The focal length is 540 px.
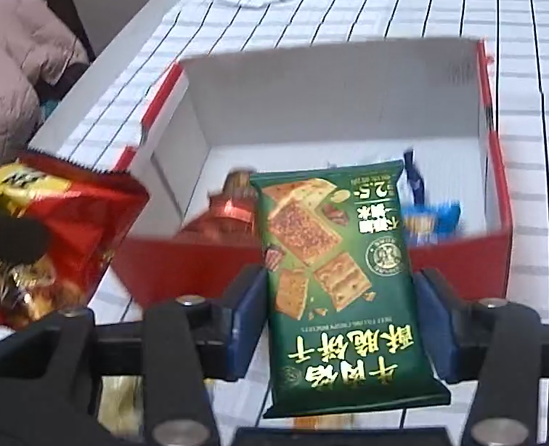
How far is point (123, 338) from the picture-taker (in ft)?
0.316

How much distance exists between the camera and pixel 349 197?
5.87 inches

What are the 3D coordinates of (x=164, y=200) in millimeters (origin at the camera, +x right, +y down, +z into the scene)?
(-97, -19, 469)

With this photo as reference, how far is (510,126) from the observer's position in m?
0.484

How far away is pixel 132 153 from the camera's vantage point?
416 millimetres

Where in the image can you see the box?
(455, 248)

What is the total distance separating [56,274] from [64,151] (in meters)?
0.459

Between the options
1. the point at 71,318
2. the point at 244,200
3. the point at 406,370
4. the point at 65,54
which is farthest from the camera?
the point at 65,54

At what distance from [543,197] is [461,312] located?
1.208 feet

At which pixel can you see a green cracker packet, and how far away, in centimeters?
[343, 284], 13.7 centimeters

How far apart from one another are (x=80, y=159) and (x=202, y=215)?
26.8 cm

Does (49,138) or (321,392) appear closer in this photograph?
(321,392)

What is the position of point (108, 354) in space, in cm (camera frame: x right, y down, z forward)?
(-3.1, 2.5, 9.5)

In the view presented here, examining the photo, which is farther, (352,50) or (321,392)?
(352,50)

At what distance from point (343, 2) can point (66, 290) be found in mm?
642

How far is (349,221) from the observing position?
145mm

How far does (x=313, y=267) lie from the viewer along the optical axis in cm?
14.1

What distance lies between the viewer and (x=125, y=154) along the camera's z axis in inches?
16.20

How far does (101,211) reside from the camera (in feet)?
0.748
